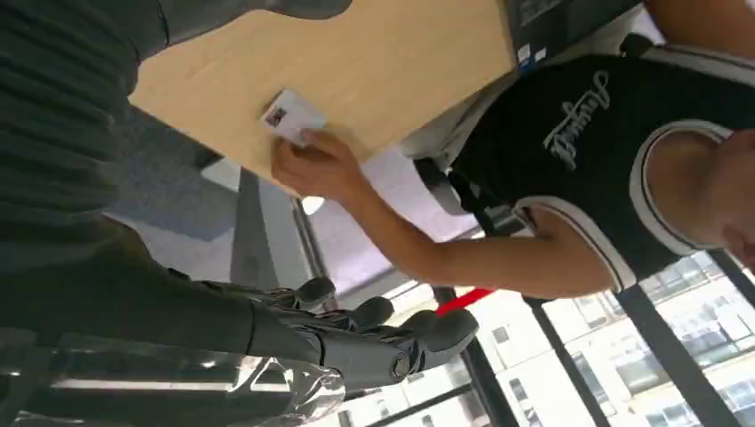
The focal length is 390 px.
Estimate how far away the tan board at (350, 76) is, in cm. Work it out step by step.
True span ~ 47.4 cm
Endpoints: (157, 116), (509, 44)
Span in pixels = sqrt((509 - 157)**2 + (116 - 44)**2) = 359 px
Depth = focal length * true span / span in pixels = 390 * 47.4 / 359 = 51.5 cm
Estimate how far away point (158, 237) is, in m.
1.997
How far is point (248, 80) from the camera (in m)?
0.436
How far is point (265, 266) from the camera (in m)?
1.350
